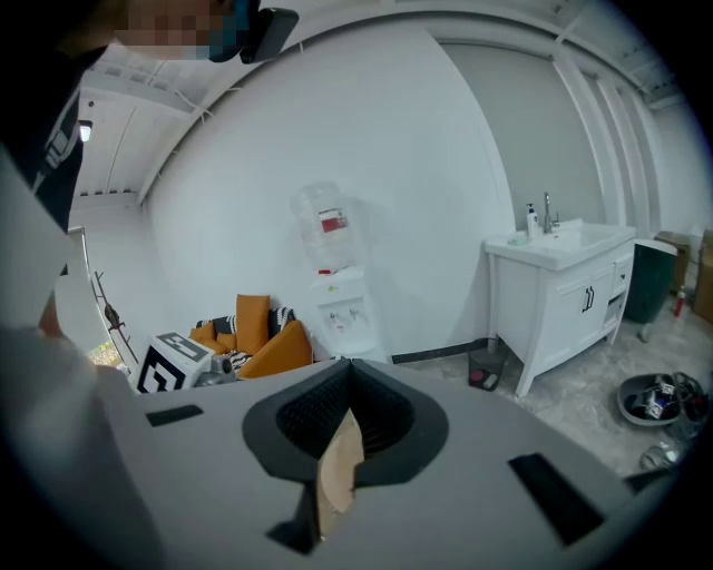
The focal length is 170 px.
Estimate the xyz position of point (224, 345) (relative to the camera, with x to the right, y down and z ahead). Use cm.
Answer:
(-123.2, 63.9, 131.1)

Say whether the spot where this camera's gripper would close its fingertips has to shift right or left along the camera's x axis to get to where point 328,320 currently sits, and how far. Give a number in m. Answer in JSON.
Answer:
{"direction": "left", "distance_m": 0.130}

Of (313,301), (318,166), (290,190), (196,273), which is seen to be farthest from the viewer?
(196,273)

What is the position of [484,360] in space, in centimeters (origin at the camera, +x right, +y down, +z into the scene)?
(95.6, 59.4, 97.3)

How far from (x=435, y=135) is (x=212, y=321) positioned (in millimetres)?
2571

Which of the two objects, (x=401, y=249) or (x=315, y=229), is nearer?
(x=315, y=229)

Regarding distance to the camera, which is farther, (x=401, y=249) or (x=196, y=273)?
(x=196, y=273)

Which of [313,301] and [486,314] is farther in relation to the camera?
[486,314]

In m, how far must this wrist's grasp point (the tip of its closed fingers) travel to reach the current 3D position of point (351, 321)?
0.774

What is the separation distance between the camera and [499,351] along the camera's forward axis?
95.4cm

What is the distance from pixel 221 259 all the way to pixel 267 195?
0.801 m

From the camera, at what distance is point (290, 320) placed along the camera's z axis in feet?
4.196

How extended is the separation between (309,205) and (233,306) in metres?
1.367

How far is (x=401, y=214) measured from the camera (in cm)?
93.2

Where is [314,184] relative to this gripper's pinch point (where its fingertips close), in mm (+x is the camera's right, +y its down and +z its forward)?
(-183, -522, 646)

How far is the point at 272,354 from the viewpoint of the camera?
0.963 m

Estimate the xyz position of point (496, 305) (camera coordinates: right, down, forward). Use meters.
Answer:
(0.915, 0.170, 0.876)

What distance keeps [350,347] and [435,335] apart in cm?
64.1

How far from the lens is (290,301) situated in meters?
1.278

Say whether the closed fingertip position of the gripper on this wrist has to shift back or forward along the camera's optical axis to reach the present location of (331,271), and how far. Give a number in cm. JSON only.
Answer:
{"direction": "forward", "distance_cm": 75.4}

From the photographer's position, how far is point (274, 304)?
1.324m

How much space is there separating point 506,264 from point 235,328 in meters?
2.170

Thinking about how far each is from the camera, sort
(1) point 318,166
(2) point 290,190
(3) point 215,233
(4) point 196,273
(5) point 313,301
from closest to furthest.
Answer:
(5) point 313,301, (1) point 318,166, (2) point 290,190, (3) point 215,233, (4) point 196,273

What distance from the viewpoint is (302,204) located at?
772mm

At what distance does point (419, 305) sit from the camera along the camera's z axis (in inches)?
41.96

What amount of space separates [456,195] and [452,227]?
193 mm

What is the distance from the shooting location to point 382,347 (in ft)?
2.865
